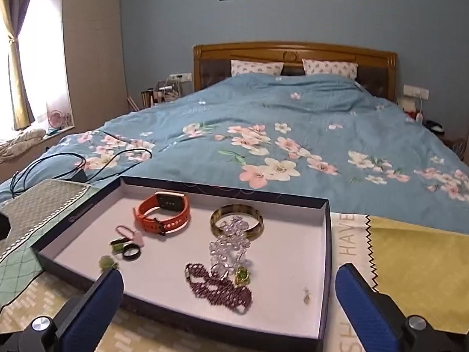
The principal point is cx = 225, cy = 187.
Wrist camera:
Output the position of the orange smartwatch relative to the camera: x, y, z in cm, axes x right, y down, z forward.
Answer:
(-8.8, 0.5, 33.8)
